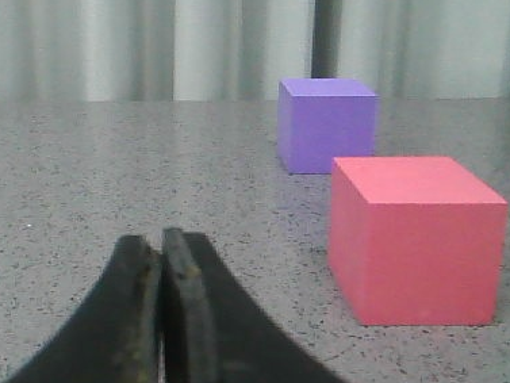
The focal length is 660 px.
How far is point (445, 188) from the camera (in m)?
0.302
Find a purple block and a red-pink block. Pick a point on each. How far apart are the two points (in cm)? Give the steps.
Purple block: pixel (328, 115), depth ≈ 48.1 cm
Red-pink block: pixel (418, 228), depth ≈ 29.1 cm
Offset across the image ≈ 5.3 cm
Depth offset = 48.1 - 29.1 = 19.0 cm
Straight-line distance = √(offset across the image² + depth offset²) = √(5.3² + 19.0²) = 19.7 cm
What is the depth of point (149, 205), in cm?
44.1
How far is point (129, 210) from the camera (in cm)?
43.4
